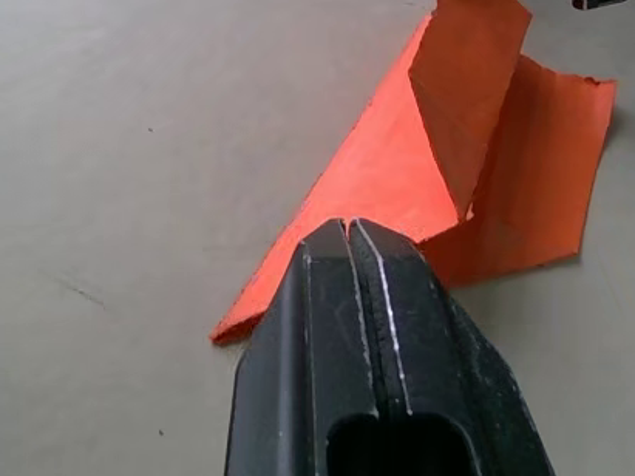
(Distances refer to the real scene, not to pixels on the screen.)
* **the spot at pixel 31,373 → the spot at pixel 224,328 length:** 4.0 cm
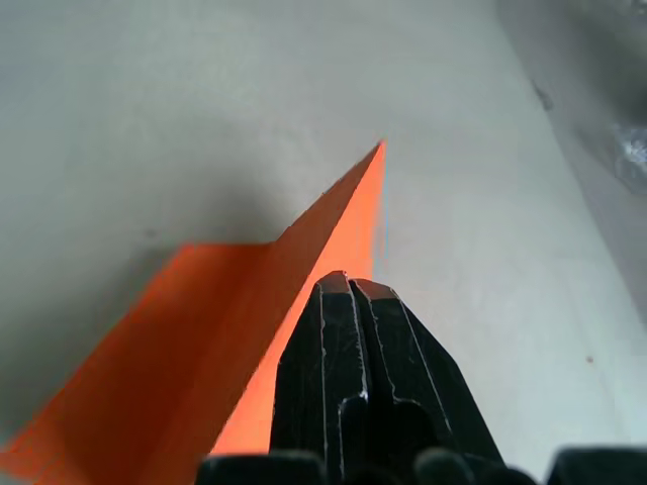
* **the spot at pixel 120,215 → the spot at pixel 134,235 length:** 0.9 cm
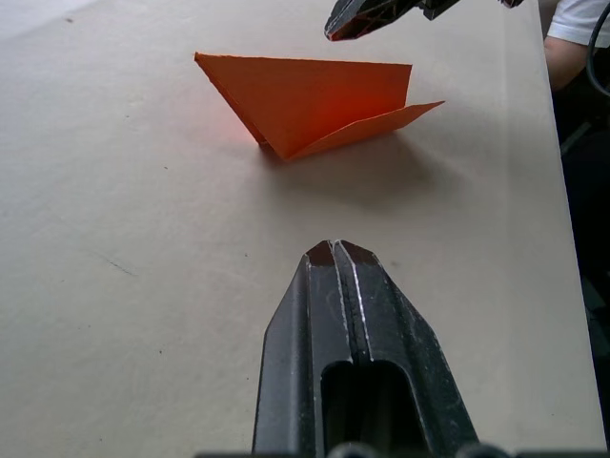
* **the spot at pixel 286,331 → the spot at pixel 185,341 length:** 7.6 cm
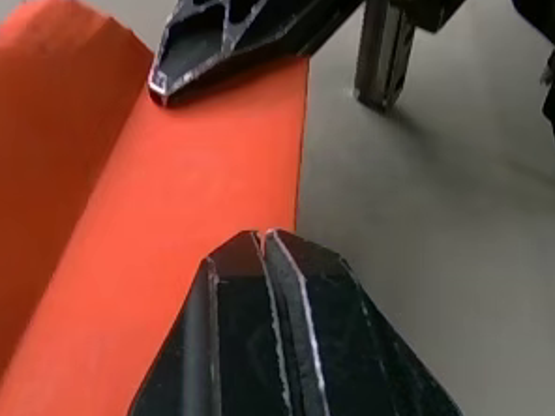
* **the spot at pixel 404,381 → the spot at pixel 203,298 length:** 2.1 cm
